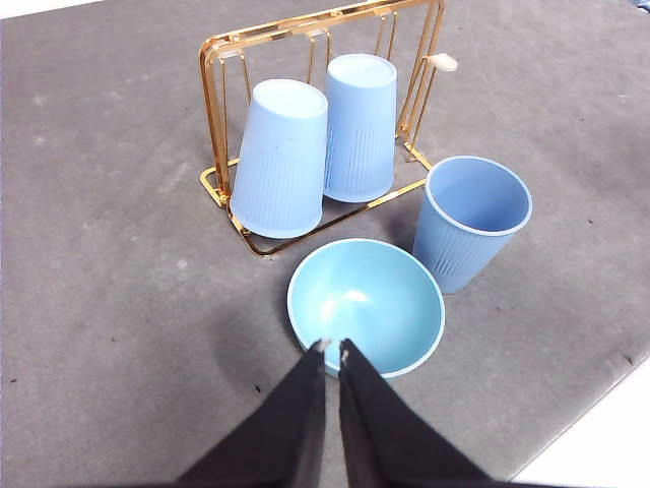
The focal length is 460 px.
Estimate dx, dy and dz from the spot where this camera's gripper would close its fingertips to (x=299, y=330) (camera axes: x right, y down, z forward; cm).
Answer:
(-2.5, 3.3, 21.0)

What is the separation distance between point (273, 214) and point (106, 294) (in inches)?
6.35

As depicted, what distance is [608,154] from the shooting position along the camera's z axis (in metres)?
0.579

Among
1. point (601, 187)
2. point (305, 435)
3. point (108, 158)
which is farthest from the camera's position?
point (601, 187)

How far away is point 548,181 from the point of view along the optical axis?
1.764ft

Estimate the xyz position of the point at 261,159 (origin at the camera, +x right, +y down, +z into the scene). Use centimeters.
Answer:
(-5.4, -6.5, 35.0)

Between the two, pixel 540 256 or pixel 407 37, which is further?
pixel 407 37

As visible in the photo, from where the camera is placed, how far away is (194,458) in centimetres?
32.7

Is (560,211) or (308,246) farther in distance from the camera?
(560,211)

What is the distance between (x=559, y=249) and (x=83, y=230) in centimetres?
46.7

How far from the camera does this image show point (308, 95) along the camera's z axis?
0.350m

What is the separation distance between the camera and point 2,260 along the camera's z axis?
1.331 ft

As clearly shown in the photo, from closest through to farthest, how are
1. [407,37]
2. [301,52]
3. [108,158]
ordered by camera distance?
[108,158] < [301,52] < [407,37]

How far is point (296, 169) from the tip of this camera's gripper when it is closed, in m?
0.248

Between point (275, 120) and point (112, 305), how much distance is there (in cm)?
21.0

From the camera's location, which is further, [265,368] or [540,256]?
[540,256]

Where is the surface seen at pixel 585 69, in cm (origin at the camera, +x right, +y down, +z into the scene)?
(37.8, -26.2, 69.3)

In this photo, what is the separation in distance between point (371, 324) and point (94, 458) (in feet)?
0.736

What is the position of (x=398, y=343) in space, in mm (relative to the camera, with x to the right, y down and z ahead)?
(53, 79, 369)

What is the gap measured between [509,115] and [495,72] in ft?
0.315

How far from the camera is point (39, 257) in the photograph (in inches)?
16.17

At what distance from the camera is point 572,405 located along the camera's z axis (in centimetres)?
37.7

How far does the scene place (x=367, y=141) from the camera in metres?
0.389

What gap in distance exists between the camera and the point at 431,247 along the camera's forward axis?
1.252 feet

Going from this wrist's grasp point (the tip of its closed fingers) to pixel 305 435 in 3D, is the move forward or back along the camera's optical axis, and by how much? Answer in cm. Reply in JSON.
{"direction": "back", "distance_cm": 3.9}

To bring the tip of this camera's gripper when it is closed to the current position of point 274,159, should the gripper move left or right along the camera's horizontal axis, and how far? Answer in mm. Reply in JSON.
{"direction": "left", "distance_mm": 45}

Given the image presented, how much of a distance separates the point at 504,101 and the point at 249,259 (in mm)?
419
